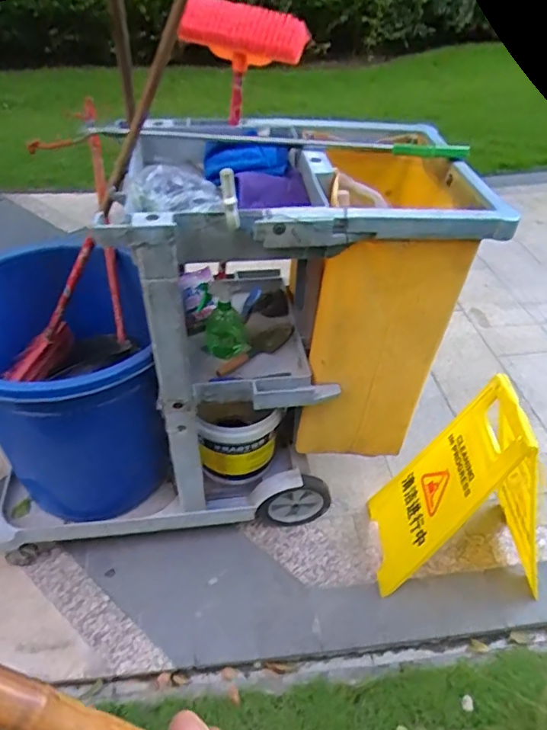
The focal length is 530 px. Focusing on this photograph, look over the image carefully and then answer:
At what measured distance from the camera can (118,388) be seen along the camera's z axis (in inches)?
41.06

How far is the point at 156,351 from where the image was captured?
1043 mm

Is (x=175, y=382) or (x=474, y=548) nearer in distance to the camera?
(x=175, y=382)

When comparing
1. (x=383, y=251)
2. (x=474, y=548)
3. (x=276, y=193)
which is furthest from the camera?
(x=474, y=548)

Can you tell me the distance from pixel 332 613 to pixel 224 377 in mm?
674

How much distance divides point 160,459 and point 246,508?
277mm

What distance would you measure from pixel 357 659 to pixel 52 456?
942 millimetres

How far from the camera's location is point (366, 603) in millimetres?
1350

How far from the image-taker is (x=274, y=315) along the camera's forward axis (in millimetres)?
1469

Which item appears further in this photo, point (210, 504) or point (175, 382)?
point (210, 504)

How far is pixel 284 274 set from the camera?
1.595 meters

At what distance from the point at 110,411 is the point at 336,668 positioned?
2.790ft

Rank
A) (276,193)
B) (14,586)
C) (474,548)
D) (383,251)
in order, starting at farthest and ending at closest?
(474,548), (14,586), (276,193), (383,251)

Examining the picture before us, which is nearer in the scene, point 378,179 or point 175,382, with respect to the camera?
point 175,382

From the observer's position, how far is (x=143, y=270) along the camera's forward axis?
2.997 feet

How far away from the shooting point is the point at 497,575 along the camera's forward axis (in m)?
1.461

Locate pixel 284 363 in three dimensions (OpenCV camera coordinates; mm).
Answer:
(27, -3, 1305)

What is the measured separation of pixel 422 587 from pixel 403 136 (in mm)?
1190

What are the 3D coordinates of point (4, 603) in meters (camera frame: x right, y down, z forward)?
(-0.668, 0.594, 1.311)

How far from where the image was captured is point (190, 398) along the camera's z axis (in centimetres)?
110.2

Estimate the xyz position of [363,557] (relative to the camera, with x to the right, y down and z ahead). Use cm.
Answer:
(24.7, 53.1, 145.5)

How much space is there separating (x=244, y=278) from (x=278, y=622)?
940 mm

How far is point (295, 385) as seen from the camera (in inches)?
46.91
